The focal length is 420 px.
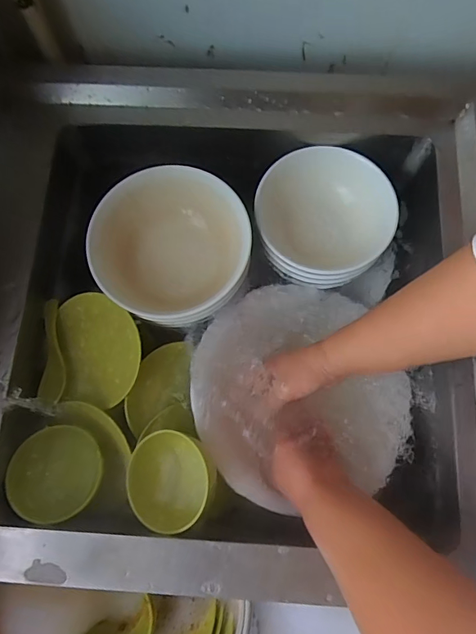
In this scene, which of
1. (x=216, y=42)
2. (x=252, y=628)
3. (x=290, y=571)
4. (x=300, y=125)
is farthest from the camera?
(x=216, y=42)

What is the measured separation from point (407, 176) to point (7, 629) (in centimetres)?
76.8

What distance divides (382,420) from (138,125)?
497 mm

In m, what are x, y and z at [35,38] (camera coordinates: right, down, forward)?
(-0.260, -0.358, 0.536)

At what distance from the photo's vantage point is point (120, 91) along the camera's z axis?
555 mm

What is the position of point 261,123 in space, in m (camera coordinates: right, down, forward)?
(0.032, -0.256, 0.554)

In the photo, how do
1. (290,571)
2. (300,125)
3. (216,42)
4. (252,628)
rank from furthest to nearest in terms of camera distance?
(216,42)
(300,125)
(252,628)
(290,571)

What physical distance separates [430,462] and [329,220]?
352 mm

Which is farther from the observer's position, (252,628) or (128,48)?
(128,48)

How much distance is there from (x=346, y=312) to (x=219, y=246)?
19.7 cm

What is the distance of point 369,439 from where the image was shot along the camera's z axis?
1.670 ft

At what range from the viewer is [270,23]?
586 mm

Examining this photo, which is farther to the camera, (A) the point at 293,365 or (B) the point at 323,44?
(B) the point at 323,44

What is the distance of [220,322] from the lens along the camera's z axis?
1.790 feet

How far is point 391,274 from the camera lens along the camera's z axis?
570 mm

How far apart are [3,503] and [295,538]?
0.334 m

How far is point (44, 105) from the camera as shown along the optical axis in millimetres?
557

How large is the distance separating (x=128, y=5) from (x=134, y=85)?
0.374ft

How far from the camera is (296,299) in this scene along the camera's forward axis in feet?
1.906

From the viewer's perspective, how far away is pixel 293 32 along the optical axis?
0.602 m

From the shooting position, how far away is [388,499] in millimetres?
485

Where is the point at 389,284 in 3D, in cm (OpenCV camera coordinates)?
(20.7, -4.5, 57.0)
